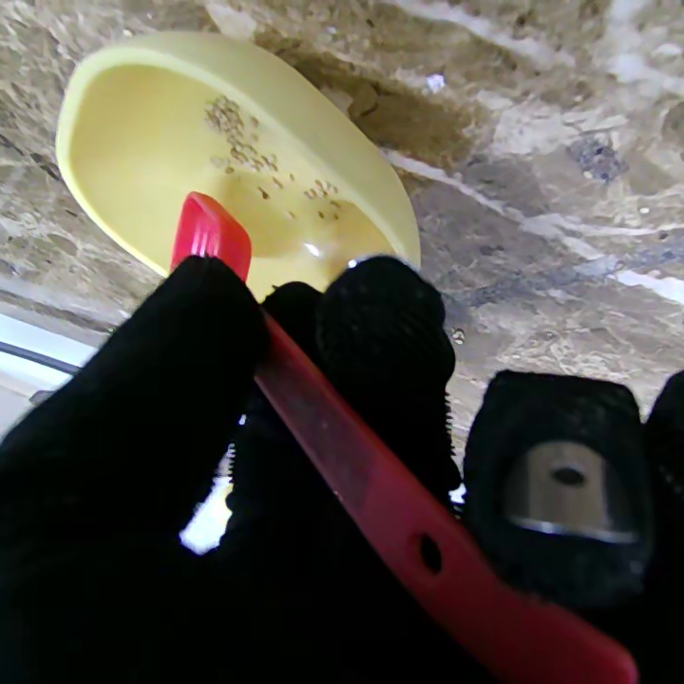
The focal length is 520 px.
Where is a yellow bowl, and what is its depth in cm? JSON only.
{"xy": [220, 161], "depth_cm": 15.3}
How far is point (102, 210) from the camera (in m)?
0.153
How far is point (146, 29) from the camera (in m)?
0.143
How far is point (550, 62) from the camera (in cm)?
11.4
